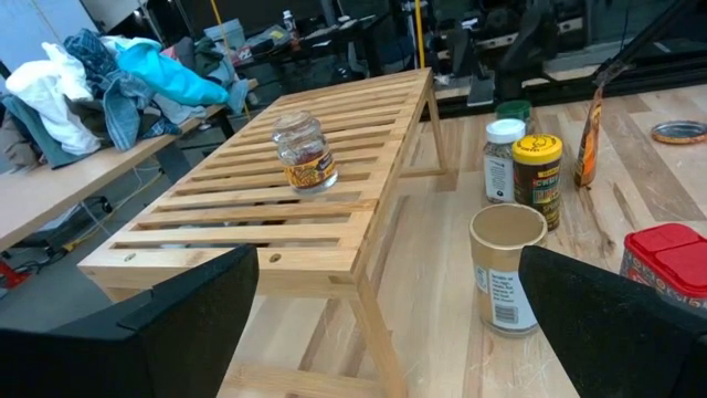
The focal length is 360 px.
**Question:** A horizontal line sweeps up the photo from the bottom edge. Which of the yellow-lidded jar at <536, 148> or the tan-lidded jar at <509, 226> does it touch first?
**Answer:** the tan-lidded jar

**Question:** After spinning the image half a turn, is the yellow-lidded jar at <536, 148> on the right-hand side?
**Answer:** no

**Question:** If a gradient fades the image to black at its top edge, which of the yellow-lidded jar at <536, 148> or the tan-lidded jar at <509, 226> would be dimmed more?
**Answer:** the yellow-lidded jar

